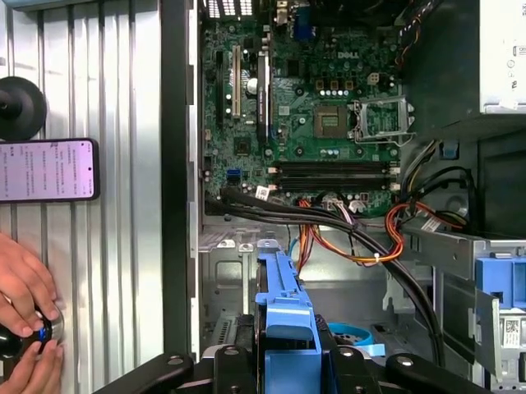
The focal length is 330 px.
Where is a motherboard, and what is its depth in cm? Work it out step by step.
Pixel: (306, 114)
Endpoints: (204, 111), (406, 111)
Apparent size = 406 - 204 = 202 px
True size ≈ 24.3 cm
Distance = focal length * true size / apparent size = 330 * 24.3 / 202 = 39.7 cm
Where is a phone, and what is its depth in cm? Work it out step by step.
Pixel: (41, 170)
Endpoints: (49, 140), (50, 201)
Apparent size = sqrt((50 - 49)^2 + (201 - 140)^2) = 61 px
True size ≈ 7.8 cm
Distance = focal length * true size / apparent size = 330 * 7.8 / 61 = 42.2 cm
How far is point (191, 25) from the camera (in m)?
0.25
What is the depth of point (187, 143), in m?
0.25
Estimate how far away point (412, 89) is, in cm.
38.2
